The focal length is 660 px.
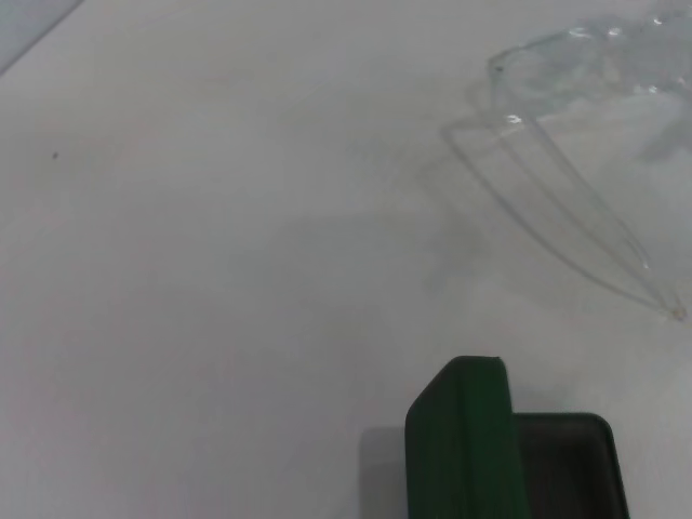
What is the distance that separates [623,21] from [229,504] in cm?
35.3

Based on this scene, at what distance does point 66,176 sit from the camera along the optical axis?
14.01 inches

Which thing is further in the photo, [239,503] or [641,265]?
[641,265]

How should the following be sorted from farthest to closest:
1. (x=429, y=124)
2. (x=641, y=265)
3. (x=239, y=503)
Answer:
(x=429, y=124) → (x=641, y=265) → (x=239, y=503)

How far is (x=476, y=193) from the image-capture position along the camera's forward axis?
1.119 ft

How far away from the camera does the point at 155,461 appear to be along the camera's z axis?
27.9 centimetres

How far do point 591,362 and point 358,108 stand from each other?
0.18 meters

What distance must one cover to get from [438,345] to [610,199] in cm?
12.1

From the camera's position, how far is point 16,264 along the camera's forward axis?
33.0cm

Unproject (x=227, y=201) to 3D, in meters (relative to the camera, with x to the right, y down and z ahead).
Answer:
(-0.058, -0.032, 0.344)

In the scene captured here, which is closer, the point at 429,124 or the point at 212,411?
the point at 212,411

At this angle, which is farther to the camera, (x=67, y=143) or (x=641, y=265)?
(x=67, y=143)

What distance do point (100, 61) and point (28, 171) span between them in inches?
3.37

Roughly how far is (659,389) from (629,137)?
0.463 ft

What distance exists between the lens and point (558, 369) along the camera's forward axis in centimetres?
29.3

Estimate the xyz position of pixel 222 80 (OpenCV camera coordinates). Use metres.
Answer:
(-0.068, -0.107, 0.387)

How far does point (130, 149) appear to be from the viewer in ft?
1.19

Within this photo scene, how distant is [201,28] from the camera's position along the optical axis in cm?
40.9

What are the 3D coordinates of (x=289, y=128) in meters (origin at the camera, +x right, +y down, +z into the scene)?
(-0.028, -0.075, 0.368)

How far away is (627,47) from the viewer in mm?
391

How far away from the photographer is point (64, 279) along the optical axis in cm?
32.4

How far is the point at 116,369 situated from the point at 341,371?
0.10m

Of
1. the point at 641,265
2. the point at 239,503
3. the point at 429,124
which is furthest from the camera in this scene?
the point at 429,124
